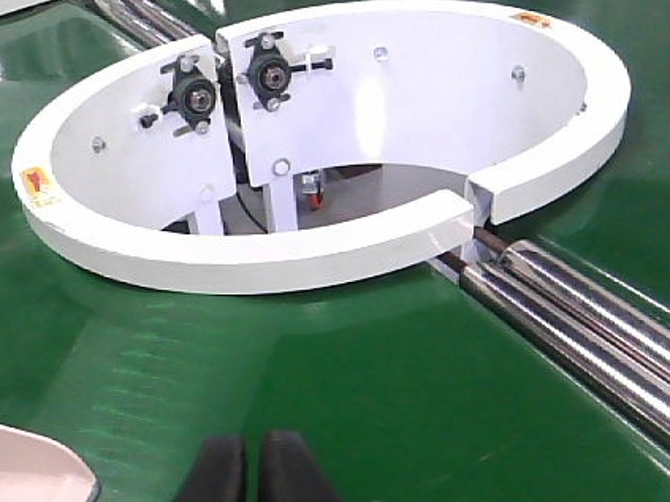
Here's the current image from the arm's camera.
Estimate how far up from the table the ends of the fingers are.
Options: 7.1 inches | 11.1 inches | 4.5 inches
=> 11.1 inches
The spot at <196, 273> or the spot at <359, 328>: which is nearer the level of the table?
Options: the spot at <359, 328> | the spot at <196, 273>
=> the spot at <359, 328>
